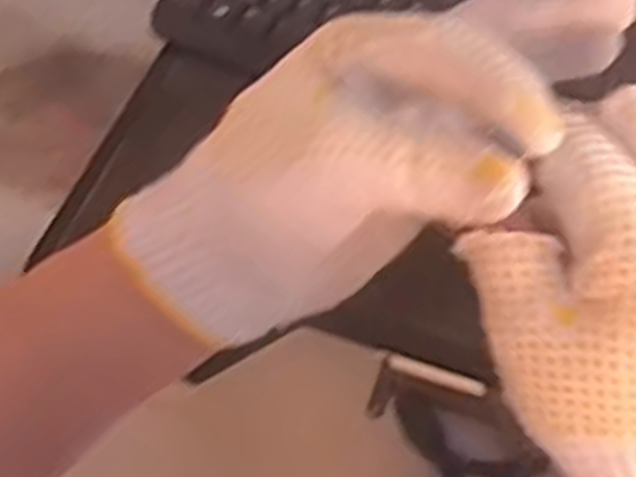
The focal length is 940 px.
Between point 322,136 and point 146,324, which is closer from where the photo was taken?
point 322,136

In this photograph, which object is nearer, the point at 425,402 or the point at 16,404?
the point at 16,404

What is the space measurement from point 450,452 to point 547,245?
1287mm

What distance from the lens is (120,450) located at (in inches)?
55.52

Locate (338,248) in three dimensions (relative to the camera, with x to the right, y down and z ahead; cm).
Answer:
(0.7, 0.3, 31.3)

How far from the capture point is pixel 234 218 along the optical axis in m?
0.293

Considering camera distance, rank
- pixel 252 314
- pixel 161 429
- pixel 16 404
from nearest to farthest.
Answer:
pixel 252 314 → pixel 16 404 → pixel 161 429

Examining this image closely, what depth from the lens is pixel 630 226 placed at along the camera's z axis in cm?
26.5

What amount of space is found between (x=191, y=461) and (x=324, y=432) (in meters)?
0.208

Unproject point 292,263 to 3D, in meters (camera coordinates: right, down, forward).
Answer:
(-0.008, 0.008, 0.305)

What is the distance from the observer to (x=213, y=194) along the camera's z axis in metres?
0.299

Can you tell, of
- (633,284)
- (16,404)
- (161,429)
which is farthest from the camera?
(161,429)

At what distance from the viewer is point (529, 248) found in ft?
0.944

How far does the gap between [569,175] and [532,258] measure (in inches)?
1.14

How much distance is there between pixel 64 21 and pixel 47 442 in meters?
1.861

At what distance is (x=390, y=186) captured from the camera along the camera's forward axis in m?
0.278

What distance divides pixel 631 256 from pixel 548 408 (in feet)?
0.185

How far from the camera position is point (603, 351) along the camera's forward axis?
272 mm

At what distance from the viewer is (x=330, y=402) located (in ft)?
5.005

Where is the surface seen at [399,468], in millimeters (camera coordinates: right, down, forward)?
(131, 364, 1504)

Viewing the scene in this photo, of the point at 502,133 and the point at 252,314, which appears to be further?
the point at 252,314

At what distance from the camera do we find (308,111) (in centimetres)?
29.1

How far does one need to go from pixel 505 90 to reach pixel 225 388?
4.126ft
